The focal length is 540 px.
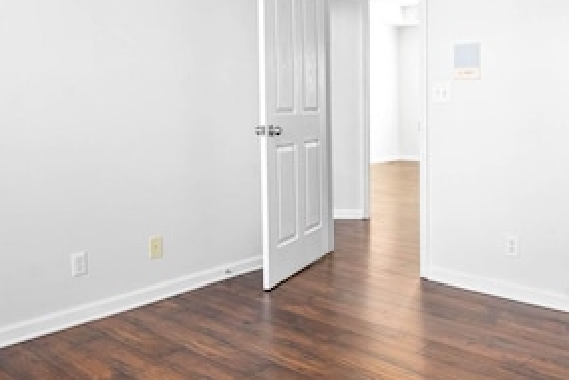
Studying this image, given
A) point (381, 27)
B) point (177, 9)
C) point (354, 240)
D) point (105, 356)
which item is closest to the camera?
point (105, 356)

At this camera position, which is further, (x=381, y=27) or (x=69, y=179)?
(x=381, y=27)

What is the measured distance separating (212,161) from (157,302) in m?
0.85

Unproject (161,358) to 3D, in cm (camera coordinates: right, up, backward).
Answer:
(-50, -71, -263)

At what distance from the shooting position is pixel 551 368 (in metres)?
2.25

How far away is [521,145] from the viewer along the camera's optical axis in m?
2.86

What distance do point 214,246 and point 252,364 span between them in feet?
3.96

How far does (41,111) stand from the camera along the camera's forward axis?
2.83 meters

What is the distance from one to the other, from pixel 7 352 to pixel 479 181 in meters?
2.50

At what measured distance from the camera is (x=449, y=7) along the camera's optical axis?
3.04 metres

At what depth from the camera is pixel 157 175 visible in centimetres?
328

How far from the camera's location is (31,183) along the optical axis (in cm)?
286

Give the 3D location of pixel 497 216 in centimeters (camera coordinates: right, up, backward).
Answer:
(124, -15, -303)

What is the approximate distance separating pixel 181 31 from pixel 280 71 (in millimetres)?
632

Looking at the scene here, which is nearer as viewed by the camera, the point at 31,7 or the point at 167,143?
the point at 31,7

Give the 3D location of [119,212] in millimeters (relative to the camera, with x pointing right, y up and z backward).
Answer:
(-866, -87, -3165)

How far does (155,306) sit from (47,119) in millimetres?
1163

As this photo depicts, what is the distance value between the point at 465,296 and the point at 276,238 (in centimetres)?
116

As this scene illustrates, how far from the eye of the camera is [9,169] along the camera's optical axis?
9.14 feet

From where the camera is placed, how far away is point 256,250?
3.83m

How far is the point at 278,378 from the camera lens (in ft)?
7.74

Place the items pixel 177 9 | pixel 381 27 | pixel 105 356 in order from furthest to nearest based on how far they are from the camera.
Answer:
pixel 381 27, pixel 177 9, pixel 105 356

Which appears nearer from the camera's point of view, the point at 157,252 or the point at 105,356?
the point at 105,356
